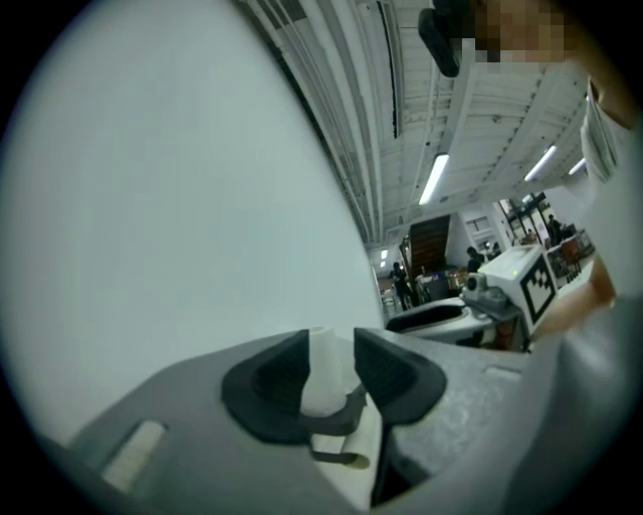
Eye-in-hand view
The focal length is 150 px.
3D dist point (x=271, y=344) to point (x=353, y=149) (mm):
1750
estimated depth of point (x=449, y=314) (mm):
156
point (x=290, y=321) range from camera (mm):
225
